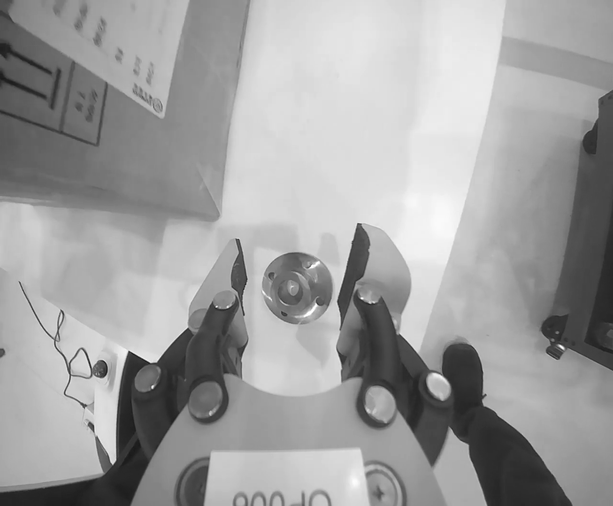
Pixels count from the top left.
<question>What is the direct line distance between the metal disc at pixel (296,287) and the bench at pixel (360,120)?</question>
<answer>13.8cm</answer>
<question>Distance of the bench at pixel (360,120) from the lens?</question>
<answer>17.5cm</answer>
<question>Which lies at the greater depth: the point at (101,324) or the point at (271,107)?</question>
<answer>the point at (101,324)</answer>
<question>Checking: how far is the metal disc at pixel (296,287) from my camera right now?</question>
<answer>17.7cm</answer>
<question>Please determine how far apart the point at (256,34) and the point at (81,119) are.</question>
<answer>18.5cm</answer>
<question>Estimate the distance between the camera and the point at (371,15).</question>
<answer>17.3cm</answer>
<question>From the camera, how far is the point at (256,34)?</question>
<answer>19.8cm</answer>
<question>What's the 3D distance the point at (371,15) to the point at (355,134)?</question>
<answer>10.1cm</answer>
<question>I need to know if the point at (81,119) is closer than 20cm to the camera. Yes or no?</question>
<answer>yes</answer>
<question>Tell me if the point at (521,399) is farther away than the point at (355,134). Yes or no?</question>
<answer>yes</answer>
